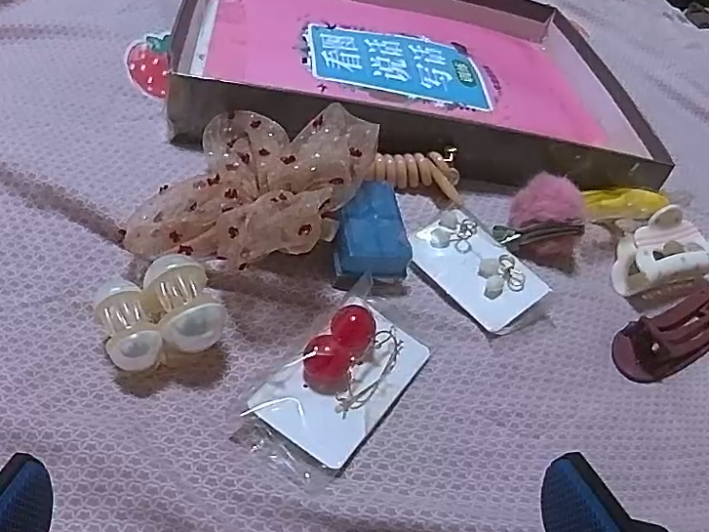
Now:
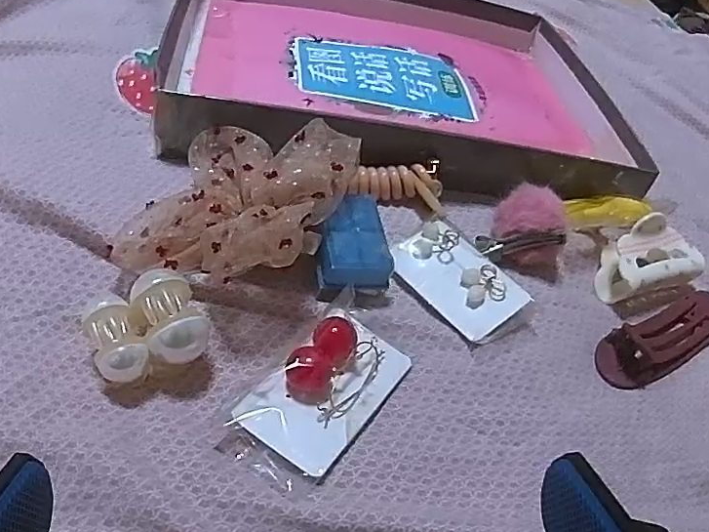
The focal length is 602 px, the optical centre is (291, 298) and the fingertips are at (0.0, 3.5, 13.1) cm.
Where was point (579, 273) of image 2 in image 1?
[596, 265]
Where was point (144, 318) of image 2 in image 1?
[158, 305]
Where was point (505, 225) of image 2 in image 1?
[523, 215]
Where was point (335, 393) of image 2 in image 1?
[354, 383]
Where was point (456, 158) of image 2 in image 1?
[474, 147]
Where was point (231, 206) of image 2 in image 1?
[246, 191]
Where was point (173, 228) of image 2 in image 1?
[187, 213]
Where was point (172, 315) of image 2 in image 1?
[186, 302]
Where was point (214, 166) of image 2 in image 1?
[228, 151]
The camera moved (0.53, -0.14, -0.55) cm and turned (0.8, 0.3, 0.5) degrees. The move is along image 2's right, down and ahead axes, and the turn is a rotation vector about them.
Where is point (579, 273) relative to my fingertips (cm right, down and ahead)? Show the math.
Same point in image 1: (596, 265)
Lens distortion: too large to triangulate
Depth by eye ≈ 29.7 cm
Right of the camera ≈ 15.5 cm
Down from the camera ≈ -1.3 cm
From the fingertips = (right, down, depth) − fingertips = (15.5, -1.3, 29.7) − (0.0, 3.5, 13.1) = (15.5, -4.8, 16.6) cm
Between the fingers? no
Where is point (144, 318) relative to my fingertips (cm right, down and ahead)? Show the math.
Same point in image 1: (158, 305)
Lens distortion: small
With the camera's turn undone = (158, 305) rotated by (-0.8, -0.3, -0.5) degrees = (155, 315)
Parallax in x = 155 − 144 = 11 px
Pixels from centre = 155 − 291 = -136 px
Depth = (focal length × move right − pixels from centre × move ahead) ÷ parallax = (602 × 0.53 − (-136) × (-0.55)) ÷ 11 = (319.06 − 74.8) ÷ 11 = 244.26 ÷ 11 = 22.2 cm
Right of the camera = (x − centre x) × depth ÷ focal length = (144 − 291) × 22.2 ÷ 602 = -5.4 cm
Down from the camera = (y − centre y) × depth ÷ focal length = (318 − 298) × 22.2 ÷ 602 = 0.7 cm
From the fingertips = (right, down, depth) − fingertips = (-5.4, 0.7, 22.2) − (0.0, 3.5, 13.1) = (-5.4, -2.8, 9.1) cm
Between the fingers? no
